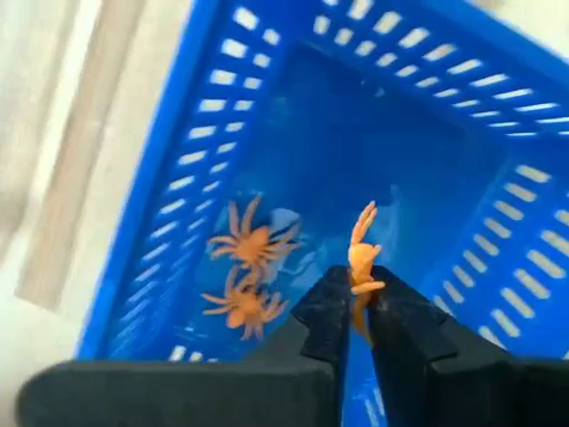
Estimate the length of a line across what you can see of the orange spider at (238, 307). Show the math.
Real size ≈ 2.0 cm
Opposite edges: (227, 323), (255, 284)
Size in pixels = sqrt((255 - 227)^2 + (323 - 284)^2) = 48 px
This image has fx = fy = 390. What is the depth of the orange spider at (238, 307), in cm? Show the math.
Depth = focal length * real size / size in pixels = 390 * 2.0 / 48 = 16.2 cm
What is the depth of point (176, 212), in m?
0.10
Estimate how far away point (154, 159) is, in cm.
8.1
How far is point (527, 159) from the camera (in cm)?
13.3
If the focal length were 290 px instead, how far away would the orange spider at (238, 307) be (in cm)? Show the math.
Depth = focal length * real size / size in pixels = 290 * 2.0 / 48 = 12.1 cm
